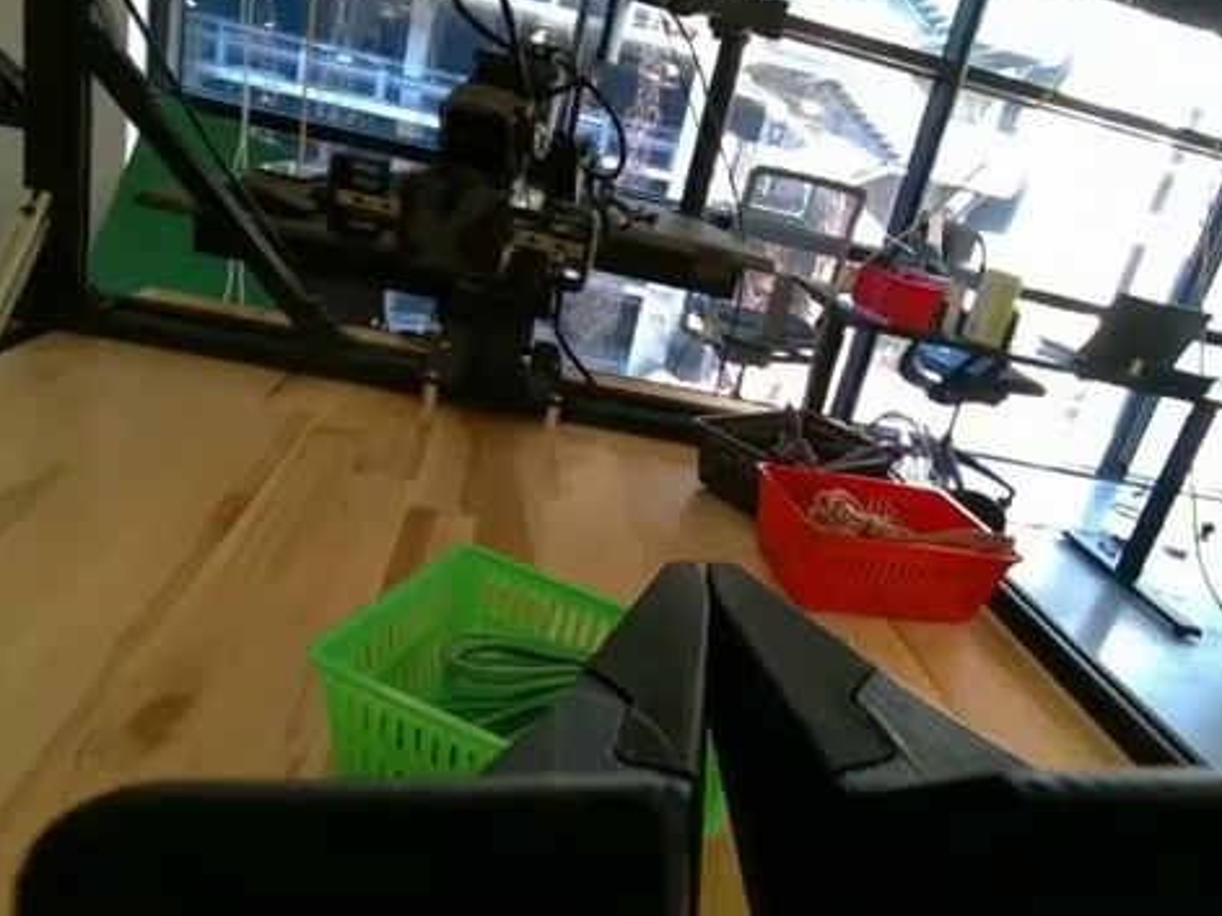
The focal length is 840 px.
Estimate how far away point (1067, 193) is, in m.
3.65
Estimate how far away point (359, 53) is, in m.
3.20
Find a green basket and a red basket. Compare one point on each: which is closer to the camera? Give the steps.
Green basket: at (476, 592), depth ≈ 38.0 cm
Red basket: at (844, 574), depth ≈ 52.0 cm
Depths: 38.0 < 52.0
Answer: green basket
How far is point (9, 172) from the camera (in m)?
2.81
